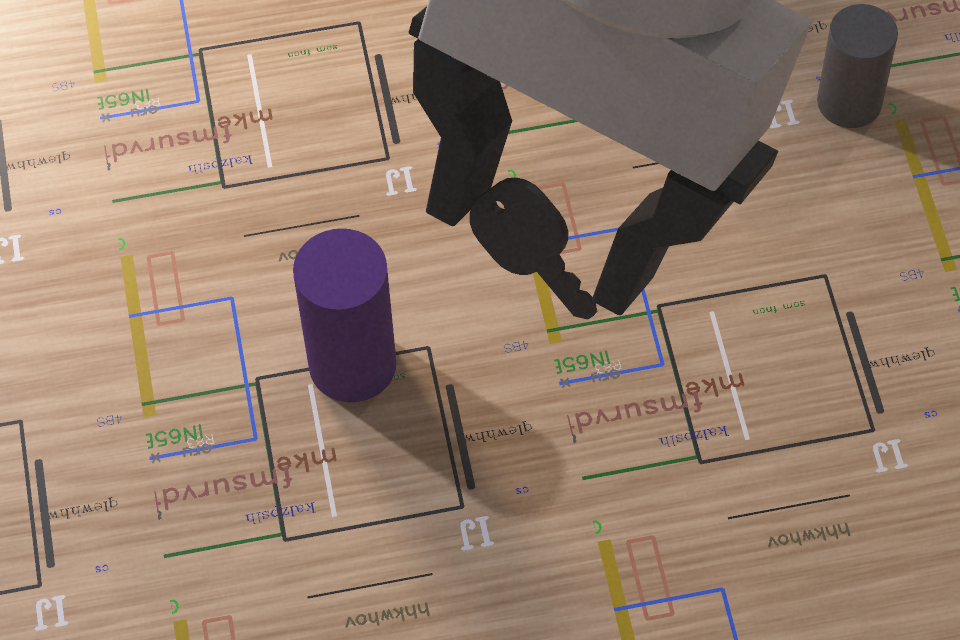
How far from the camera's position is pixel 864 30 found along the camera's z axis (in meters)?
1.045

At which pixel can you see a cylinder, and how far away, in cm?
[346, 314], 95.6 cm

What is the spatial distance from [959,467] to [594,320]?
16.4 centimetres

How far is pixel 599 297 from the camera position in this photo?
658 millimetres

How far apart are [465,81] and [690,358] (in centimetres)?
40.5

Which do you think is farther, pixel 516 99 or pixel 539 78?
pixel 516 99

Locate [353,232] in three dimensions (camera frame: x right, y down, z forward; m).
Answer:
(-0.050, -0.035, 0.970)

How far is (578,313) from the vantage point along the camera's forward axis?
2.225 ft

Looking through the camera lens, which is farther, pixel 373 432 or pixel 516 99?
pixel 516 99

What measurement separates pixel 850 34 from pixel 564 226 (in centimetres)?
41.1

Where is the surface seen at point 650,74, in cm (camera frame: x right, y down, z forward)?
(4.2, -6.1, 60.7)

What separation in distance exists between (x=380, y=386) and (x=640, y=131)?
41.7 centimetres

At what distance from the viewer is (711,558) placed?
3.225ft

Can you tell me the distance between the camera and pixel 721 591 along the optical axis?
3.202 ft

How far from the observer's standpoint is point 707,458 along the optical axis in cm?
100.5

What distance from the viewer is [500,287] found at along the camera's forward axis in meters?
1.047

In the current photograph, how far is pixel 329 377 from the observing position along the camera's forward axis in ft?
3.298

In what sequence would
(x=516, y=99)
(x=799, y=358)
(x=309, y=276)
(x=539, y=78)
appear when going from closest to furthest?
(x=539, y=78), (x=309, y=276), (x=799, y=358), (x=516, y=99)
